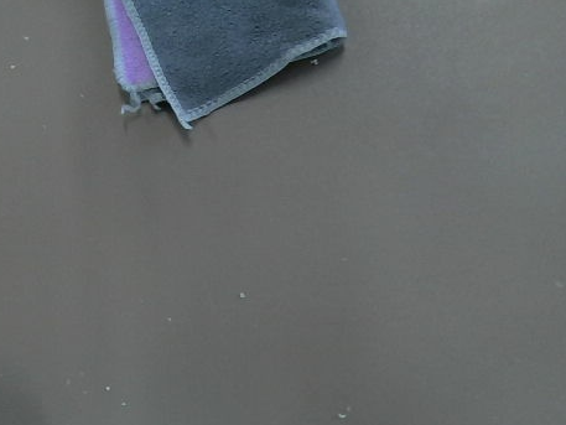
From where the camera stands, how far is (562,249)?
0.30m

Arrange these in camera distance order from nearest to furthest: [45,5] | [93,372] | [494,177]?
1. [494,177]
2. [93,372]
3. [45,5]

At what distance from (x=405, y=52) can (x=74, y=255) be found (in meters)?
0.22

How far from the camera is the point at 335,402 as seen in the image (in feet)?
1.01

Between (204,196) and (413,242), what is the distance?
11.9cm

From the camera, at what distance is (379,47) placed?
32.3 centimetres

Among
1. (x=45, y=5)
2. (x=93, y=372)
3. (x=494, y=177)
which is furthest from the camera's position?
(x=45, y=5)

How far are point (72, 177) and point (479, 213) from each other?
23.5 cm

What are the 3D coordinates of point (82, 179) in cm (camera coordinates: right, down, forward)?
(-12.1, -2.0, 34.2)

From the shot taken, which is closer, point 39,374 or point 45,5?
point 39,374

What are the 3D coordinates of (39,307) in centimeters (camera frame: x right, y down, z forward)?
(-14.7, 5.7, 33.8)

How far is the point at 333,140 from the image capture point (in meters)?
0.32

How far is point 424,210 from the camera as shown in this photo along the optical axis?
31.0cm

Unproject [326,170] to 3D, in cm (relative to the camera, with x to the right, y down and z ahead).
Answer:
(2.4, -2.3, 32.0)

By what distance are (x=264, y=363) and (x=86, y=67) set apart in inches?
8.15

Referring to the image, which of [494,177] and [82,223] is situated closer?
[494,177]

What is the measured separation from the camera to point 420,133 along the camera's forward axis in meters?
0.32

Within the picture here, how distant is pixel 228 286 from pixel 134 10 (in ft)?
0.56

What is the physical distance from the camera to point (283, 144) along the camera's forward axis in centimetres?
32.6

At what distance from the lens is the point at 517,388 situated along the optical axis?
0.29 meters

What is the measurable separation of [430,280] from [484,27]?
0.455 ft

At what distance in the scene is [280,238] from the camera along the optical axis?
1.051 ft
